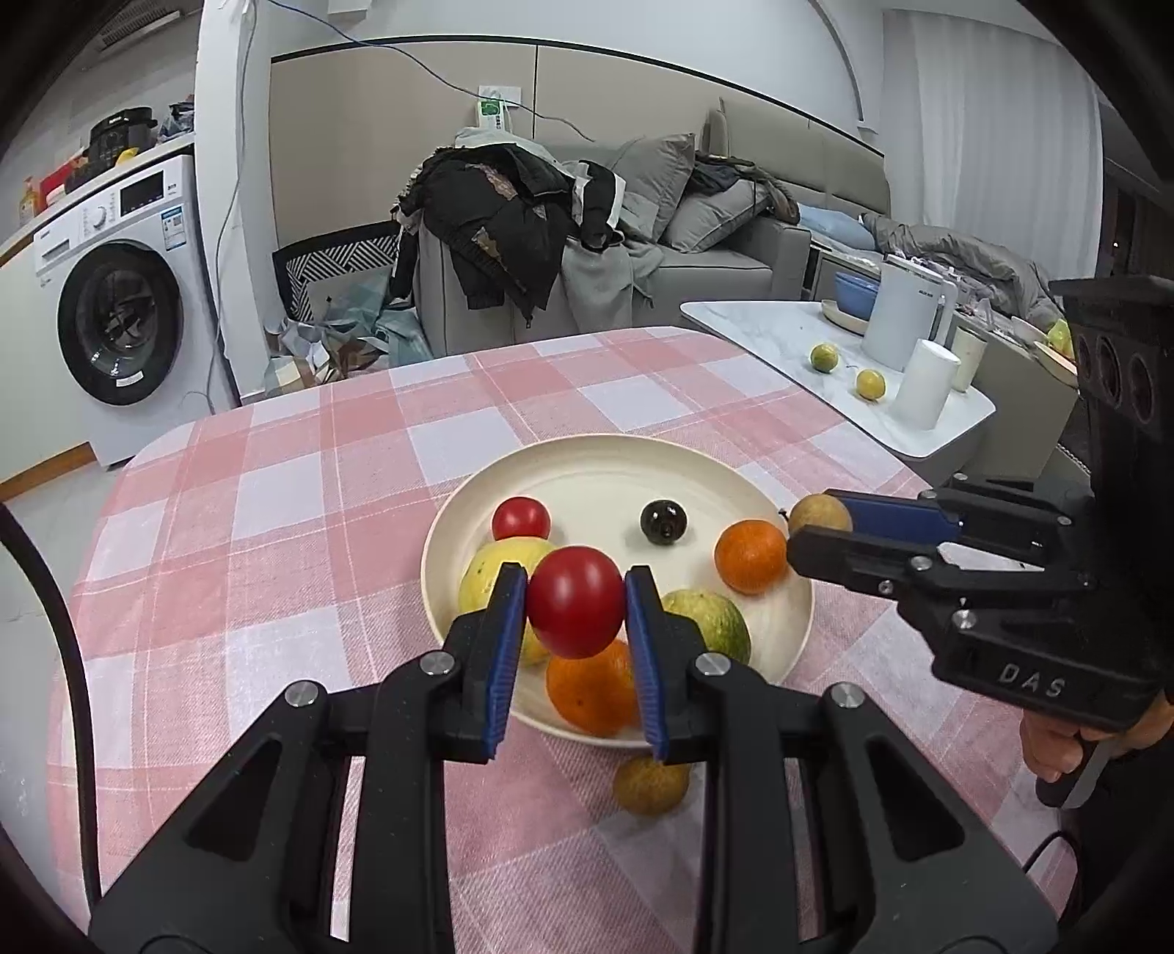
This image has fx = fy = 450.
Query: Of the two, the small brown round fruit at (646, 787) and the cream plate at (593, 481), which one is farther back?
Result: the cream plate
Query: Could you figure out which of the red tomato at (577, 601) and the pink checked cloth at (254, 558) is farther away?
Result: the pink checked cloth
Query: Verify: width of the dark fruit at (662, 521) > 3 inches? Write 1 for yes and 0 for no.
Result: 0
